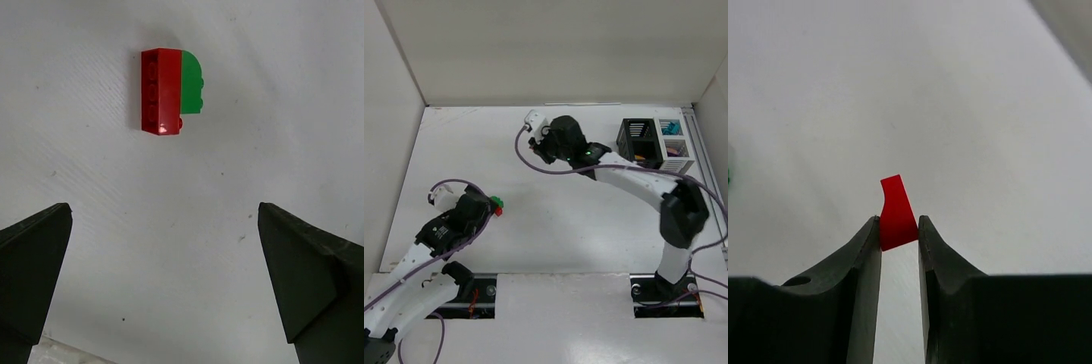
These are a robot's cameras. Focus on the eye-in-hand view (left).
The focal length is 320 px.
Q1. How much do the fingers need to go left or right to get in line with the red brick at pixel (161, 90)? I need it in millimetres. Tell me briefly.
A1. Estimate: 3 mm to the left.

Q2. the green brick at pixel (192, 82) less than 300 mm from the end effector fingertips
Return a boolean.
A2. True

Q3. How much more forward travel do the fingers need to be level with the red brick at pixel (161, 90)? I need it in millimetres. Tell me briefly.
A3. 112 mm.

